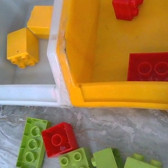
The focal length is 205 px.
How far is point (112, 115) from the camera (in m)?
0.231
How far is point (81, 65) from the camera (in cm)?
21.4
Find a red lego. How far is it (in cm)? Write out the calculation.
Position in the image: (59, 139)
Edges: (44, 144), (74, 133)
Size in the image = sqrt((74 - 44)^2 + (144 - 133)^2) = 32 px
True size ≈ 3.6 cm
Distance = focal length * true size / size in the image = 205 * 3.6 / 32 = 23.1 cm
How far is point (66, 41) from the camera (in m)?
0.183
